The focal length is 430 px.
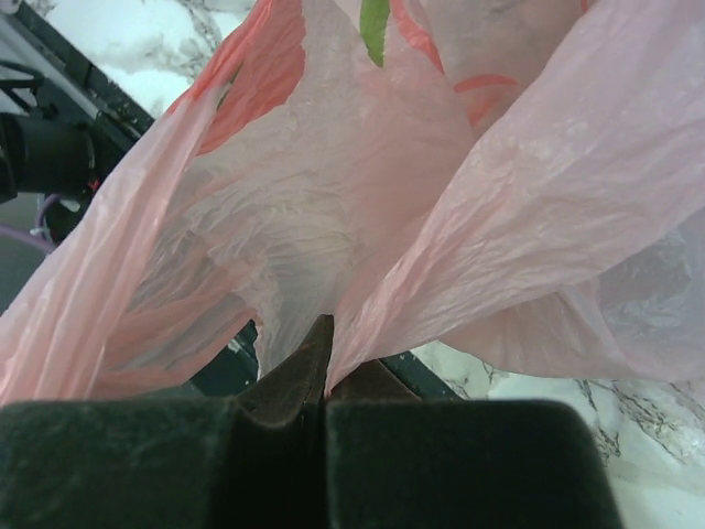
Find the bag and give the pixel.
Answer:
(362,220)

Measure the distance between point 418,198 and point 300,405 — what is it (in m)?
0.102

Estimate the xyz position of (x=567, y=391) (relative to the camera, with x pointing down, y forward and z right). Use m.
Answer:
(0.067, 0.230, 0.114)

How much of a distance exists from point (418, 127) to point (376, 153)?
0.019 metres

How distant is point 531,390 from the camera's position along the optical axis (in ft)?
0.785

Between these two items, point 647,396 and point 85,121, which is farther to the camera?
point 85,121

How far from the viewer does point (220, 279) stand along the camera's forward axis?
0.142m

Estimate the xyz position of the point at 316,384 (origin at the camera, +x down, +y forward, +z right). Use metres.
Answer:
(0.023, 0.086, -0.008)

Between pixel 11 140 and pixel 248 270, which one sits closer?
pixel 248 270

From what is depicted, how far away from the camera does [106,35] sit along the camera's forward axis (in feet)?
1.202

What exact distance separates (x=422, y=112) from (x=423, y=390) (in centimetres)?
17.5

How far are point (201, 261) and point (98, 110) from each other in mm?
333

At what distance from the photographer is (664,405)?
211mm

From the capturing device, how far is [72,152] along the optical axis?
360 mm

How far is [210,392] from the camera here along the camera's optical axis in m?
0.350

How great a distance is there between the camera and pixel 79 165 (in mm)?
368

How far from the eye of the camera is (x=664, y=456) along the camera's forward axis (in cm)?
21.3
